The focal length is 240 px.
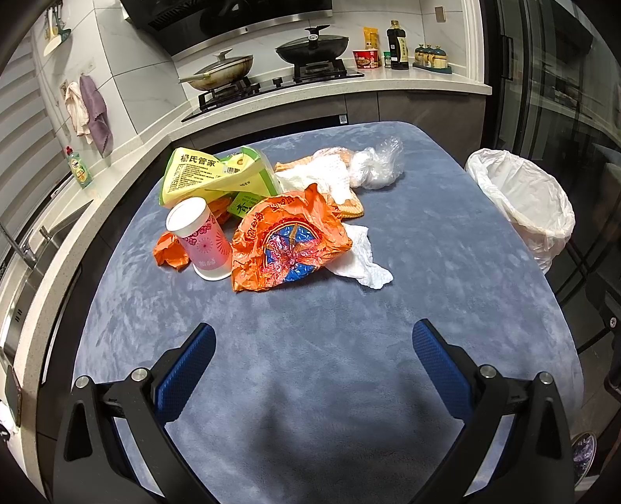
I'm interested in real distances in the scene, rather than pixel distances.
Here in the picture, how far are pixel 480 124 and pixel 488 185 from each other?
78.3 centimetres

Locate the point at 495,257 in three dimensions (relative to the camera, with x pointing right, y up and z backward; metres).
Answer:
(0.220, -0.006, -0.224)

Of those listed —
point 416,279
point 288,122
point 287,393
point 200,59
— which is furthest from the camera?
point 200,59

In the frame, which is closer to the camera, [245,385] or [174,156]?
[245,385]

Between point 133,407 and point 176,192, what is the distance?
0.264m

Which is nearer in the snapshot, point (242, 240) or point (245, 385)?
point (245, 385)

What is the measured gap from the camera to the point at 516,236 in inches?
9.29

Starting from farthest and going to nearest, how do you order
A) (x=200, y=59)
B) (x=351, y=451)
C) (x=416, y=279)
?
(x=200, y=59)
(x=416, y=279)
(x=351, y=451)

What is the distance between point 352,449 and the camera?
0.453 ft

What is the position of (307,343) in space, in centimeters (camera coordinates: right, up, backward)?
(-0.3, -8.2, -20.6)

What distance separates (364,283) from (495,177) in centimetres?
45.9

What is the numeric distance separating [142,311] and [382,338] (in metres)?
0.295

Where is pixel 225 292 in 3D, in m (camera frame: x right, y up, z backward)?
(-0.096, -0.045, -0.260)

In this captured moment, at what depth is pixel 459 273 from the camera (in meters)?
0.222

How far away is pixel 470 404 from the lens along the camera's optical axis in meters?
0.053

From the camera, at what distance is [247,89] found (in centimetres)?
84.0

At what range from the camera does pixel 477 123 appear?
74.0cm

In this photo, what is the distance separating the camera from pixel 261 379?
18.9cm

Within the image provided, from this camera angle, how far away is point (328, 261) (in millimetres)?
224

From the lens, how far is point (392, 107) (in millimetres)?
730

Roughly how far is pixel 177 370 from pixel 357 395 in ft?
0.488

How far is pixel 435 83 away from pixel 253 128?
698 mm

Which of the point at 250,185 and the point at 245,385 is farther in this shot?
the point at 250,185
